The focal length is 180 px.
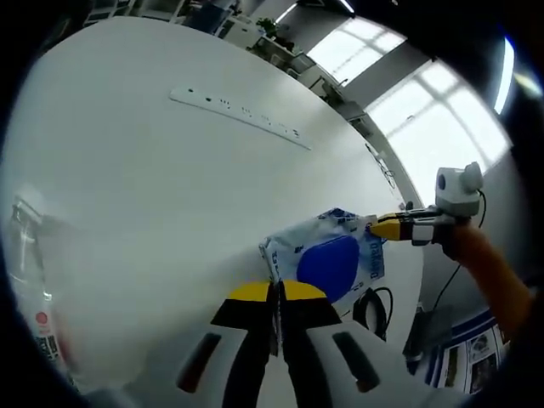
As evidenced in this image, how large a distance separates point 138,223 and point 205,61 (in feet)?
1.285

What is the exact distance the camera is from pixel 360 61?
225.0 centimetres

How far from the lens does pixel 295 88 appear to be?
24.63 inches

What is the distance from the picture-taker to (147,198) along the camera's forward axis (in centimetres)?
11.8

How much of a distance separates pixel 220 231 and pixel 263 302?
8.3 centimetres

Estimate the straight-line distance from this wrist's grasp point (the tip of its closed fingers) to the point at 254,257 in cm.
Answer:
4.1

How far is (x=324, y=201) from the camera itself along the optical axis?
0.974 ft

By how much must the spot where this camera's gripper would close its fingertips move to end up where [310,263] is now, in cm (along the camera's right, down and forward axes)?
(3.5, 0.8, 3.6)

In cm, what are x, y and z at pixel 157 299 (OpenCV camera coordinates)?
(-8.3, 6.8, 9.0)

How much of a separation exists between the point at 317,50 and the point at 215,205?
4.634 metres

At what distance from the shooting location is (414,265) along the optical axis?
65.9 centimetres

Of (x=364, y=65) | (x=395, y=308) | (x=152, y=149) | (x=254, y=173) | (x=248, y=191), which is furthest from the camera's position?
(x=364, y=65)

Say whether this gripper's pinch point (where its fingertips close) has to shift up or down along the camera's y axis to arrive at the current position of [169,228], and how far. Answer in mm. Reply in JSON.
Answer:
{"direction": "up", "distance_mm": 30}

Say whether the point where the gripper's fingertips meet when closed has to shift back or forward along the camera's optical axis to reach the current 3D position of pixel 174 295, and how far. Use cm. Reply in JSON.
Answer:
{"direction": "back", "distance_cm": 2.5}

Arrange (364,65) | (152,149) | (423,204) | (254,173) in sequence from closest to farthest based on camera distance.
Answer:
(152,149), (254,173), (423,204), (364,65)

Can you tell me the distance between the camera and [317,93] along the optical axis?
2574mm

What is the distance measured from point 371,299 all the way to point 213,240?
0.938ft

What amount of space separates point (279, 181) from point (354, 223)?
0.115 m

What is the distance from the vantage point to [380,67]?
76.65 inches

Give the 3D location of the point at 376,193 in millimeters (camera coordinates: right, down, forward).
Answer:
(379, -33, 608)

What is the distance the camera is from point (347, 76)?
249.6 centimetres

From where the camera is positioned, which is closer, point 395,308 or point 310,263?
point 310,263

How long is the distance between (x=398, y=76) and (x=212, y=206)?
3.161m

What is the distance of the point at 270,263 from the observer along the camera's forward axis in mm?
134

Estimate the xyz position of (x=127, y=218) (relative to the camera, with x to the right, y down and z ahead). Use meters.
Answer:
(-0.113, 0.013, 0.100)

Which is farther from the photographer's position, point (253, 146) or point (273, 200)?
point (253, 146)

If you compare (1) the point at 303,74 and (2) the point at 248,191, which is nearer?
(2) the point at 248,191
